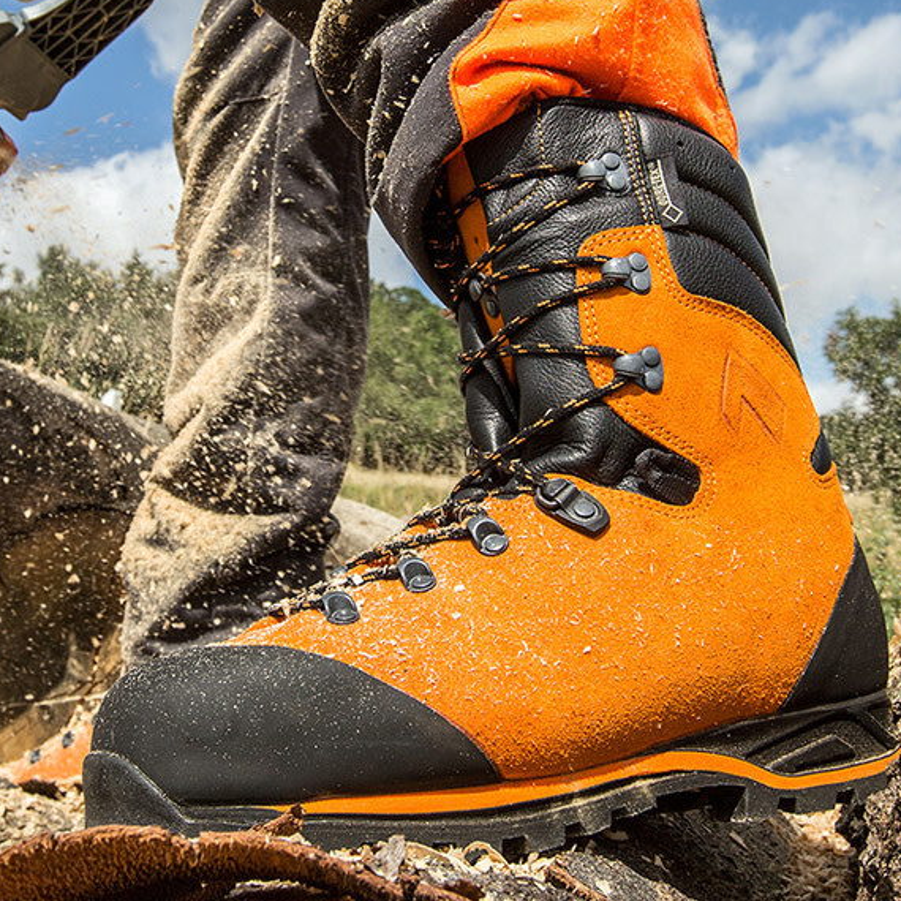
How far off is the orange fabric cuff located at (593,32) from whoever took this picture?
A) 134.9cm
B) 66.5cm
B
Estimate depth: the orange and black boot located at (558,550).
A) 97.1cm
B) 64.0cm
B
What is the real-world size of the boot toe cap located at (278,729) at its longest?
A) 16.1cm
B) 30.1cm
A
How far into the scene is the boot toe cap located at (278,729), counting from the camera?
A) 102.1cm
B) 61.2cm
B
